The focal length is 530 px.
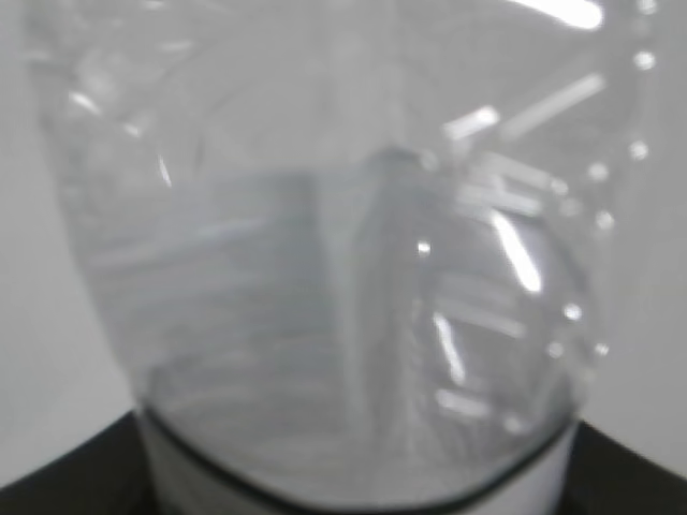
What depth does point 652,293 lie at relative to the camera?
0.316 metres

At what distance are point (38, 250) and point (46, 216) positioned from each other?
0.073 feet

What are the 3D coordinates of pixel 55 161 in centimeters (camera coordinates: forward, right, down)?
(30.6, -16.8, -4.5)

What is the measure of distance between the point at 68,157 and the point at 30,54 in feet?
0.212

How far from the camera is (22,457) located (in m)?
0.281

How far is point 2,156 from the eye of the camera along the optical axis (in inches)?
10.88

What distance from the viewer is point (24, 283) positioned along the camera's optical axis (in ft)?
0.934

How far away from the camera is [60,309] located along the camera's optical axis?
1.033 ft

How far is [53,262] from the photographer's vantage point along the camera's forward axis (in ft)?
1.011

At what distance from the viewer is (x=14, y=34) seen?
28.7cm

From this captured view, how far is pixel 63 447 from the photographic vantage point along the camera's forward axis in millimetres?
313

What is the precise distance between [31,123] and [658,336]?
0.374m

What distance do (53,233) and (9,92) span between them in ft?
0.261

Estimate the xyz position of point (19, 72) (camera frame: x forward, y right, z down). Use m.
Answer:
(0.291, -0.179, -0.091)

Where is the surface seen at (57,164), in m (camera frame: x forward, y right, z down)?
(0.306, -0.166, -0.043)

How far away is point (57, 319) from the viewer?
31.2 cm

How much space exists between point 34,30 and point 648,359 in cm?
39.3

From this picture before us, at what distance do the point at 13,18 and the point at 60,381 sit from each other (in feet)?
0.672
